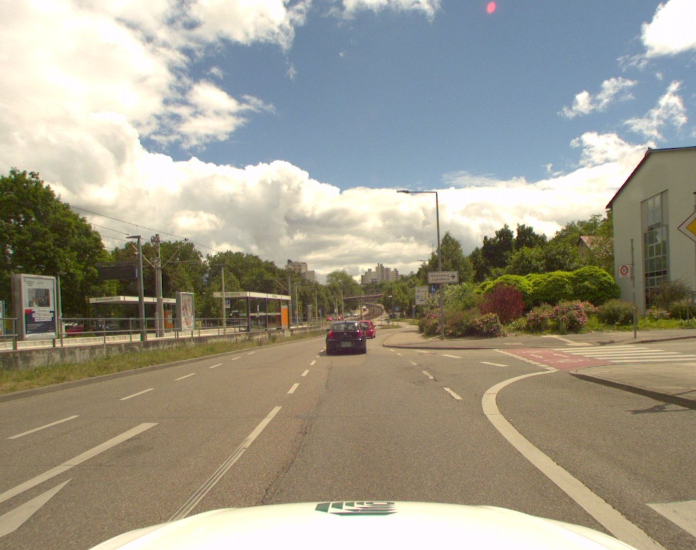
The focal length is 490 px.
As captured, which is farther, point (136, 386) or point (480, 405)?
point (136, 386)

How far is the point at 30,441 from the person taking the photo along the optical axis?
6.21 metres

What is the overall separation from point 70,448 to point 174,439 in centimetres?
120

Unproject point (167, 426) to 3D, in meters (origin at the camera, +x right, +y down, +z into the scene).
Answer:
(-2.66, 2.22, 7.03)

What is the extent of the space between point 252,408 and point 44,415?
11.2 feet

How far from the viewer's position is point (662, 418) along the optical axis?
650cm

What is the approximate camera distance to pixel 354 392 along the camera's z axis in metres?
10.1

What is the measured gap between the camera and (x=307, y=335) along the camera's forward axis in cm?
3919

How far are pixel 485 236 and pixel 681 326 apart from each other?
3881 centimetres

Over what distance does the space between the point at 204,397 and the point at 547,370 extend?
8664mm

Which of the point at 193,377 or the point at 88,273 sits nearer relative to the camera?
the point at 193,377

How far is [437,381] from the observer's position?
37.6 feet

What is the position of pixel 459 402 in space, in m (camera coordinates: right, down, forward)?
(2.02, 2.29, 8.60)

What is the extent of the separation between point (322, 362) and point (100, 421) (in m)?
9.79

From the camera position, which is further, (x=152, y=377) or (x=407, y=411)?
(x=152, y=377)

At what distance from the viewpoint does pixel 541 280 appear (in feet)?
119

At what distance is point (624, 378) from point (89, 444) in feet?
31.3

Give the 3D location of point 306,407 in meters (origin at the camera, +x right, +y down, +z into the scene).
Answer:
(-0.73, 2.31, 8.37)

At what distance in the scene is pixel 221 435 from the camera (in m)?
6.45

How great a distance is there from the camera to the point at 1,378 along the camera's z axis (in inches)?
436

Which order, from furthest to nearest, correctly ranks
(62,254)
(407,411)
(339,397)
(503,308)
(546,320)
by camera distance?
(62,254)
(503,308)
(546,320)
(339,397)
(407,411)

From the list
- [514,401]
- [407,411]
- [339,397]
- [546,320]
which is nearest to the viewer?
[407,411]

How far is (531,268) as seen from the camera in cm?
4557
